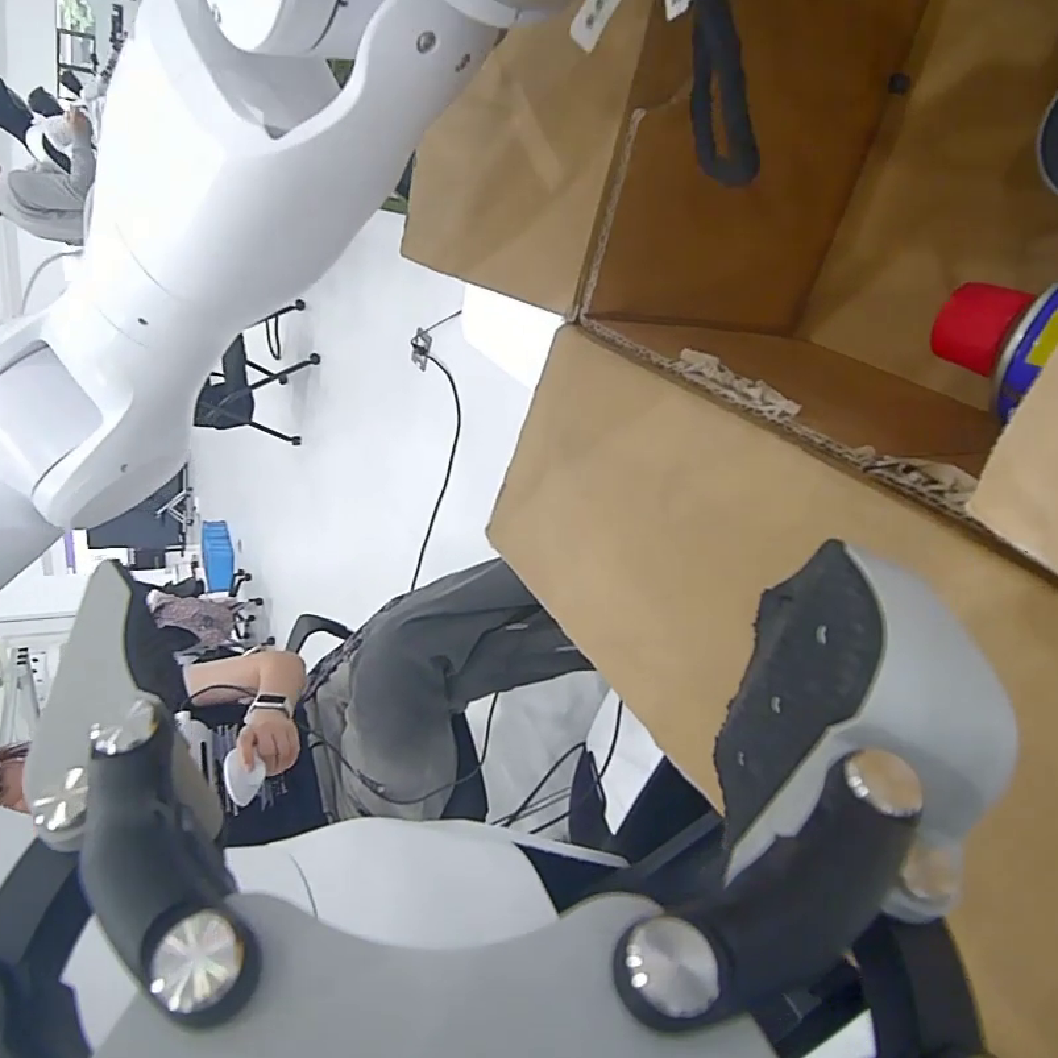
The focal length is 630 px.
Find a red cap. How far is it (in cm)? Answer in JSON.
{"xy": [969, 335], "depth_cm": 23.6}
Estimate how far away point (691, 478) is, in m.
0.227
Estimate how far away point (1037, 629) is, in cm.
13.8
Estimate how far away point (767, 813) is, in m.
0.075
